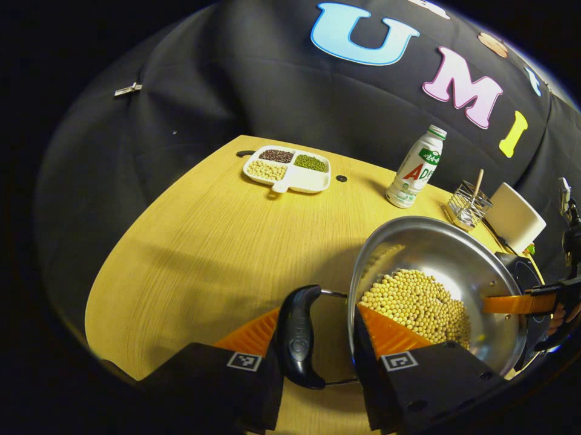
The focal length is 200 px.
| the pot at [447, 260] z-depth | 19.9 cm. |
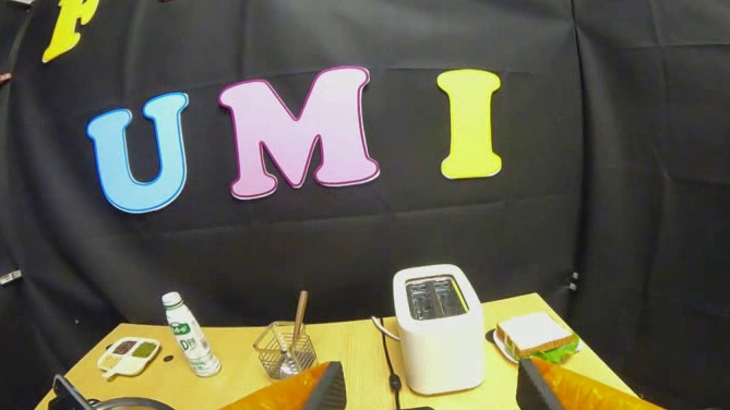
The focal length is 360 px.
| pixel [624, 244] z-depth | 78.2 cm. |
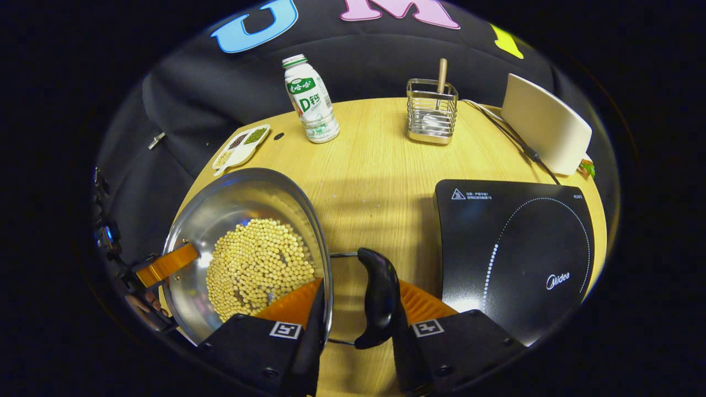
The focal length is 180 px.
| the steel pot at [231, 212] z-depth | 21.2 cm. |
